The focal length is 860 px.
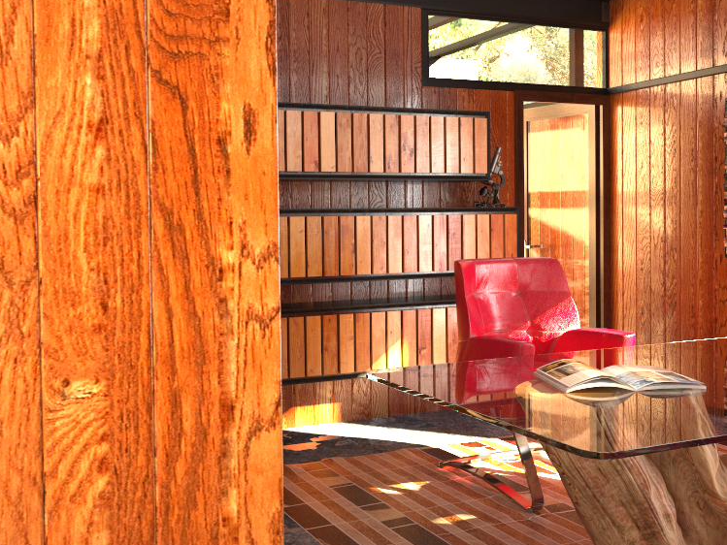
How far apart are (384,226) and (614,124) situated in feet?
6.39

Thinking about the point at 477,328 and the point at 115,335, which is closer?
the point at 115,335

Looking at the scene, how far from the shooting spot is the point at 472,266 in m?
3.94

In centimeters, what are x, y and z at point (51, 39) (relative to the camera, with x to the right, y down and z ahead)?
(-33, -24, 88)

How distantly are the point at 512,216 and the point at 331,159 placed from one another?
1175 millimetres

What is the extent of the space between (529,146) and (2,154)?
5569mm

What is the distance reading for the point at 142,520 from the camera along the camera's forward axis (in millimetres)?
950

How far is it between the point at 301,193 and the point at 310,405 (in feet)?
3.87

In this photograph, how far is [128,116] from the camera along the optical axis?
3.01ft

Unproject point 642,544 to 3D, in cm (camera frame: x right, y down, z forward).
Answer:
(80, 78, 255)

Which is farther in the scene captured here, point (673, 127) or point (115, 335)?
point (673, 127)

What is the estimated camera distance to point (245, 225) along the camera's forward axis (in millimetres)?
987

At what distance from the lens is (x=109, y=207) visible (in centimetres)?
92

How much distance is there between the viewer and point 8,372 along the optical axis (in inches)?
34.6

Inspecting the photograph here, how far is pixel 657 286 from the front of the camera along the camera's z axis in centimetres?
535

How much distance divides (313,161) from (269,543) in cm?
349

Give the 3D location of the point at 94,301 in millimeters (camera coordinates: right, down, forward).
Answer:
(-289, 31, 913)

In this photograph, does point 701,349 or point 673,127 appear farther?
point 673,127

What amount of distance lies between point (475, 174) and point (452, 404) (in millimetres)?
2657

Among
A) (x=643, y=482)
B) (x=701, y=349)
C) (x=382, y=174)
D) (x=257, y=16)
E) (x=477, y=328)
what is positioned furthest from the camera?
(x=382, y=174)

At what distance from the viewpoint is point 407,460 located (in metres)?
4.13

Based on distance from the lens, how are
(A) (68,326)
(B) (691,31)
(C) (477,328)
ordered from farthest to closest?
1. (B) (691,31)
2. (C) (477,328)
3. (A) (68,326)

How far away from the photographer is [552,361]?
3.10 meters
